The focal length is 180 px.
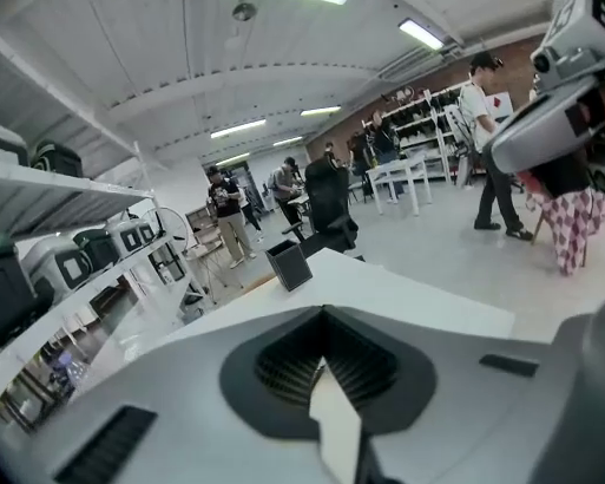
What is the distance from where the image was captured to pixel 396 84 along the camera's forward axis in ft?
9.390

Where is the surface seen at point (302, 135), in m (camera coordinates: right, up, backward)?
(-0.045, 3.195, -4.775)

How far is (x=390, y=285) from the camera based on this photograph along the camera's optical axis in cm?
38.2

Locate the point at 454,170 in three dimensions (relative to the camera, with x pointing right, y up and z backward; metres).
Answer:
(3.142, 1.423, -2.741)

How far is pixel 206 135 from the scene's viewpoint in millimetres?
3440

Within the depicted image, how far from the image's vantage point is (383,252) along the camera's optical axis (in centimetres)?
191.5

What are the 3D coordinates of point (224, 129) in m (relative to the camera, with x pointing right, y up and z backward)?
(-1.539, 2.113, -2.899)

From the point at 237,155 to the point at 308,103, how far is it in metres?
2.511

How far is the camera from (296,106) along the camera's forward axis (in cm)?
369.8

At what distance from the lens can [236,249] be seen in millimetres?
3100

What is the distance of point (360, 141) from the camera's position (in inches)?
140.52

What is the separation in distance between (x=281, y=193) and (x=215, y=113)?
80.63 inches

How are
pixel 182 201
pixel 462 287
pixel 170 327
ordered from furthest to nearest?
1. pixel 182 201
2. pixel 462 287
3. pixel 170 327

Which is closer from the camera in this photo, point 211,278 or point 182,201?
point 211,278

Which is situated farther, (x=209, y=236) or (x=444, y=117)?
(x=209, y=236)

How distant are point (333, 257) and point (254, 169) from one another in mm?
5136

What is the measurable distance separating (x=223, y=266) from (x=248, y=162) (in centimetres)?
329.1

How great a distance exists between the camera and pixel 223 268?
10.156 ft

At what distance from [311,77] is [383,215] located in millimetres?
2780

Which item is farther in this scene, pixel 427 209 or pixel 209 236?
pixel 209 236

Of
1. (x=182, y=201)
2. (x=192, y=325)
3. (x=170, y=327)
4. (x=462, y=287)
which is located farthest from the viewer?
(x=182, y=201)

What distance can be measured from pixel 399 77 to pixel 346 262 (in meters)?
4.568

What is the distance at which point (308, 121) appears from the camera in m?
4.532
